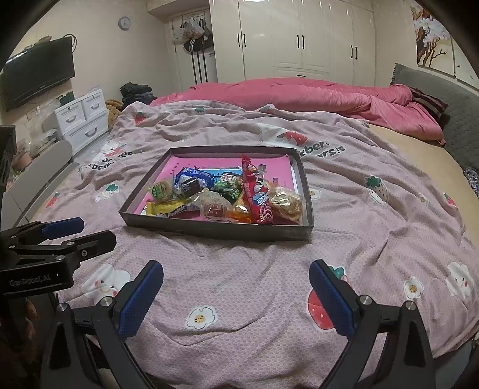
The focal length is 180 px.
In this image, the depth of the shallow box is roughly 17 inches.
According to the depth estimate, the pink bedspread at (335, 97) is 27 inches from the camera.
